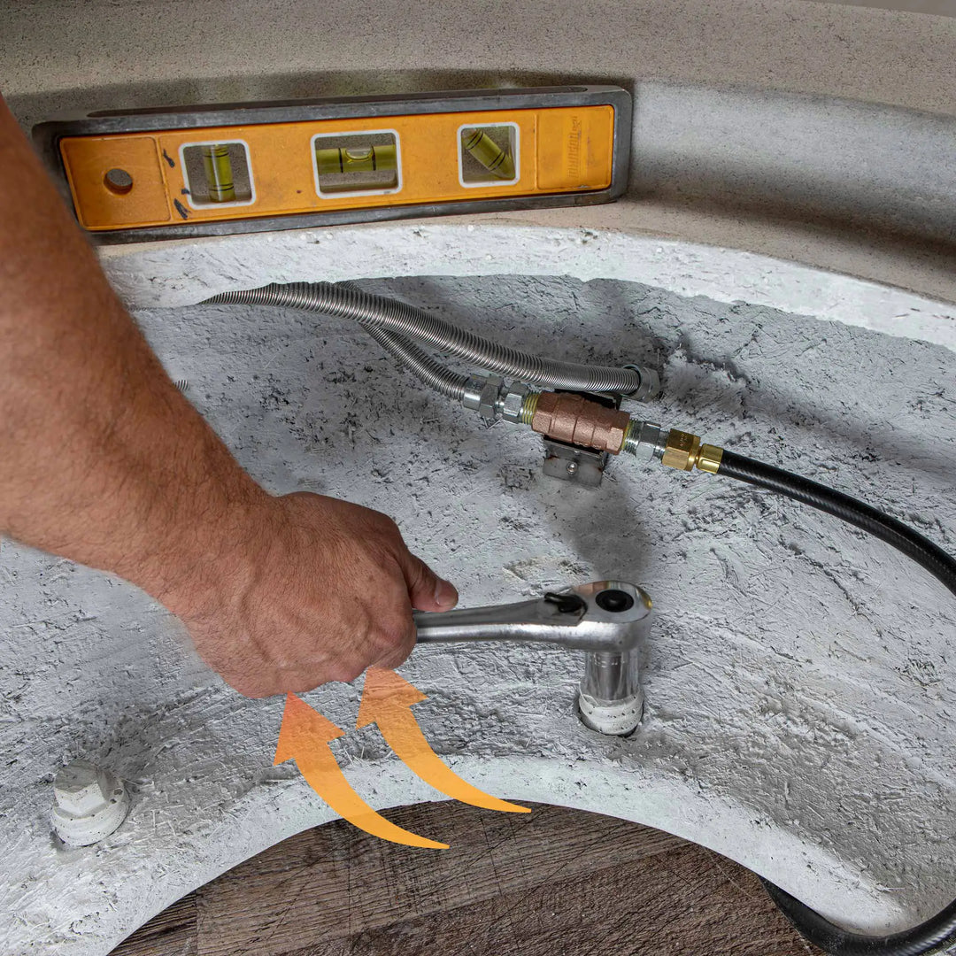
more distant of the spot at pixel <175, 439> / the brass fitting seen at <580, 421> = brass fitting seen at <580, 421>
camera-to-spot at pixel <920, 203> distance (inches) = 20
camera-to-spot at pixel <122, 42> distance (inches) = 20
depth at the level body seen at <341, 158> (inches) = 20
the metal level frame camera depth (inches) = 19
